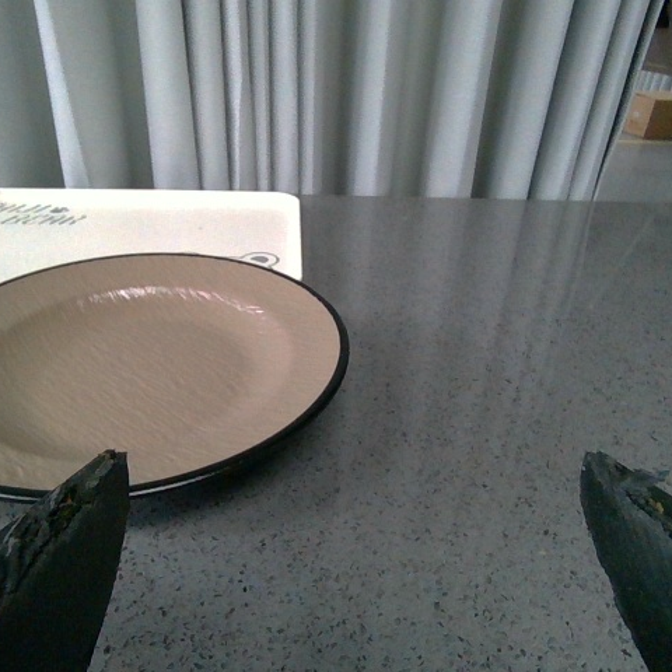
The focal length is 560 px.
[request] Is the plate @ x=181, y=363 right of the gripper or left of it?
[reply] The plate @ x=181, y=363? left.
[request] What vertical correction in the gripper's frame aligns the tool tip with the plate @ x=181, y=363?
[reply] Shift 10.2 cm down.
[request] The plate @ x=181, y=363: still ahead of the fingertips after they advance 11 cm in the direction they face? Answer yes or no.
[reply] yes
